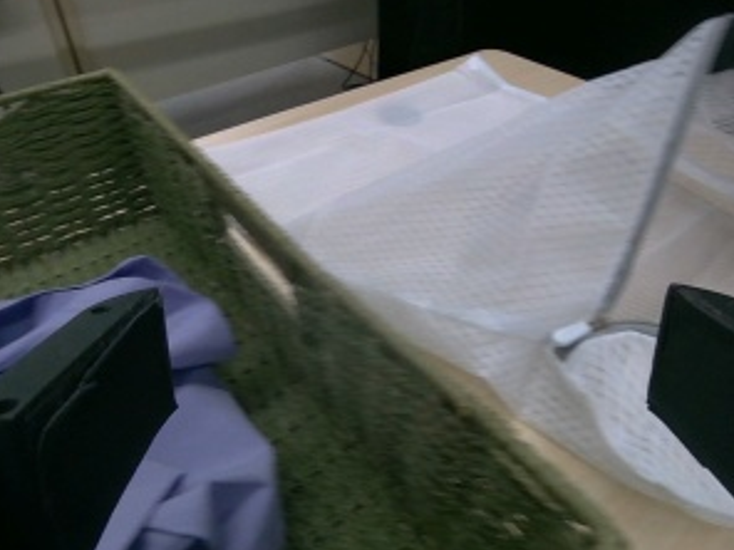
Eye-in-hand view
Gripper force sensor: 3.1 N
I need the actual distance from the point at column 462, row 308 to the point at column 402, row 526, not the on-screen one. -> The Euclidean distance from the point at column 462, row 308 to the point at column 402, row 526 measures 14.9 cm.
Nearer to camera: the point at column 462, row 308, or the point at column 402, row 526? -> Of the point at column 462, row 308 and the point at column 402, row 526, the shallower in depth is the point at column 402, row 526.
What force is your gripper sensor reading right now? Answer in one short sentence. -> My gripper force sensor reads 3.1 N.
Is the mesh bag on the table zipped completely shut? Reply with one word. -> No
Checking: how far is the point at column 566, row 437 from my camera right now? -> Looking through the camera, the point at column 566, row 437 is about 28.6 cm away.
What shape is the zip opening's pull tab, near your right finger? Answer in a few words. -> Small and oblong
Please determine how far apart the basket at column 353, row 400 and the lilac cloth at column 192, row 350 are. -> Taking depth into account, the basket at column 353, row 400 and the lilac cloth at column 192, row 350 are 7.8 cm apart.
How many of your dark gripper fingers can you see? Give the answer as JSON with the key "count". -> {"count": 2}
